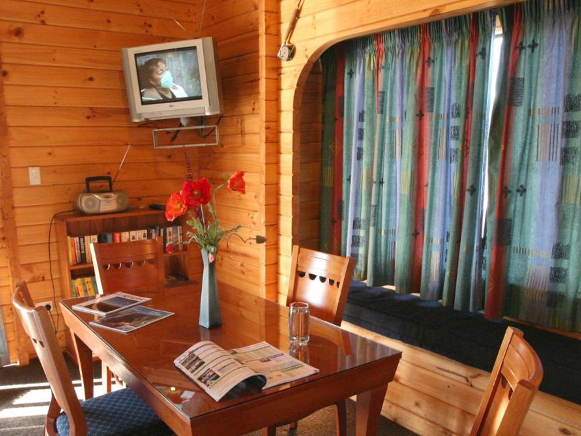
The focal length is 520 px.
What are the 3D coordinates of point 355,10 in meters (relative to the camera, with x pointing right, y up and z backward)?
(0.31, 1.03, -2.77)

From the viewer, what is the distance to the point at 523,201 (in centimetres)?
257

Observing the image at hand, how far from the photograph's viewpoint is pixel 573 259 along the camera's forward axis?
2.41m

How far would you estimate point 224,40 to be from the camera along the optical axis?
12.0 feet

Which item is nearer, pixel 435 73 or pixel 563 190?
pixel 563 190

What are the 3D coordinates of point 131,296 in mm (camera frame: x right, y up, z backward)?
(-747, -366, -2342)

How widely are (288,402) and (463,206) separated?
1.62 m

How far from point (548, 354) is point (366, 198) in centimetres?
138

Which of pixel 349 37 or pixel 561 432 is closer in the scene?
pixel 561 432

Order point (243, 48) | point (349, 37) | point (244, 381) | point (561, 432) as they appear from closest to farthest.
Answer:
point (244, 381) < point (561, 432) < point (349, 37) < point (243, 48)

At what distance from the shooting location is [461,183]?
9.13 ft

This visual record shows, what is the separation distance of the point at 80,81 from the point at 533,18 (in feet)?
8.80

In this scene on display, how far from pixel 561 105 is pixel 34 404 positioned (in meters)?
3.06

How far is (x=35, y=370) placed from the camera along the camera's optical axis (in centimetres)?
324

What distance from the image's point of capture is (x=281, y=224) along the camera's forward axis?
3394 mm

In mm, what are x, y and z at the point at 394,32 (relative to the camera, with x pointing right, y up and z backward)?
(547, 1002, -3027)

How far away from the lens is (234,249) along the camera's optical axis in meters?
3.72

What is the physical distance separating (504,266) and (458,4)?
1.19 metres

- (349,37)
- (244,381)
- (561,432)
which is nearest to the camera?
(244,381)

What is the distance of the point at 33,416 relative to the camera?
2.66 m

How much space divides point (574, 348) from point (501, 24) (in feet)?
4.80

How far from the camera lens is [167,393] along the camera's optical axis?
56.6 inches

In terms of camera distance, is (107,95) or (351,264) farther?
(107,95)
